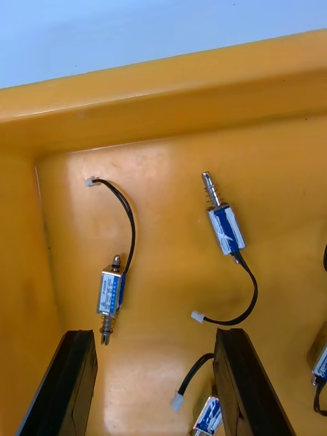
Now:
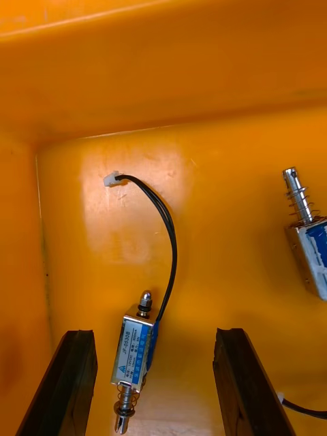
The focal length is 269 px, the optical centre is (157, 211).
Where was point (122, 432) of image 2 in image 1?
[106, 344]
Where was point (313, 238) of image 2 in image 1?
[217, 216]
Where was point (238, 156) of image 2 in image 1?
[174, 163]
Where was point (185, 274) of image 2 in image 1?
[142, 243]
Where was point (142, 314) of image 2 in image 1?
[114, 270]
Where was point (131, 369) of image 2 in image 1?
[109, 304]
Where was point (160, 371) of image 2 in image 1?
[129, 307]
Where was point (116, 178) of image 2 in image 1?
[92, 181]
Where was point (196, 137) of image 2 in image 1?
[146, 151]
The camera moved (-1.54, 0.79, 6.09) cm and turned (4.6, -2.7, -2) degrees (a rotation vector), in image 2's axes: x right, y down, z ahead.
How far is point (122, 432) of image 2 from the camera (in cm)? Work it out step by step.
In image 1: (106, 344)
Lens distortion: too large to triangulate
Estimated depth ≈ 11.6 cm
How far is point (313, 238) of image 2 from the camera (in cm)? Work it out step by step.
In image 1: (217, 216)
Lens distortion: small
Corrected for the turn = (217, 216) rotated by (-4.6, 2.7, 2) degrees = (230, 240)
Shift in x = 230 − 313 = -83 px
Pixels from centre = 230 − 157 = 73 px
Depth = (focal length × move right − pixels from centre × move ahead) / shift = (269 × (-1.54) − 73 × 6.09) / (-83) = (-414.26 − 444.57) / (-83) = -858.83 / (-83) = 10.3 cm
